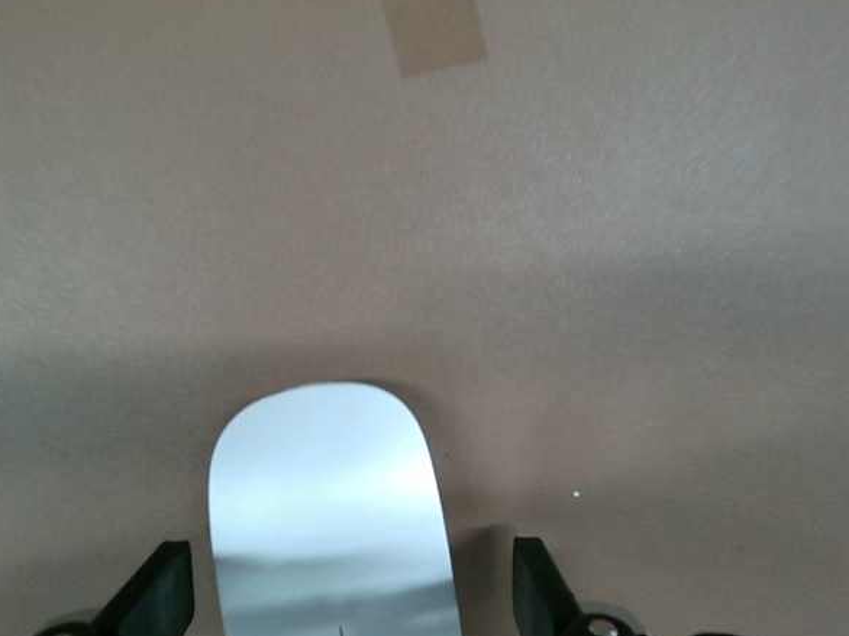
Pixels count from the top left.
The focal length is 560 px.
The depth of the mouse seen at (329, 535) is 142 millimeters.
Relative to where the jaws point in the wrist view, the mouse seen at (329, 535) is 15 millimeters up.
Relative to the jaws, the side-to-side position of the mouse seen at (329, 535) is 5 millimeters to the left.
